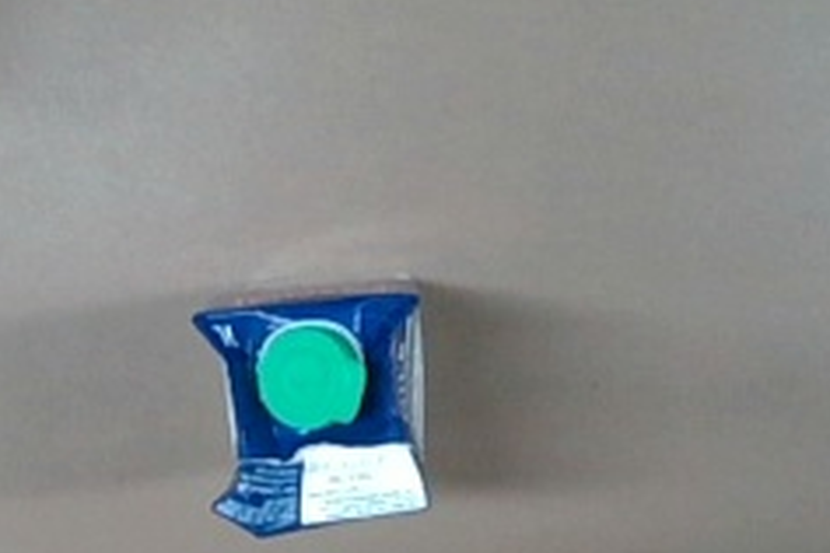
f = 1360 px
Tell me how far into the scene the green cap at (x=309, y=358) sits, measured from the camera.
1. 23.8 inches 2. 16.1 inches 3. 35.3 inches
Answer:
2. 16.1 inches
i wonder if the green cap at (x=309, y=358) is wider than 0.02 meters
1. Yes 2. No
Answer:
1. Yes
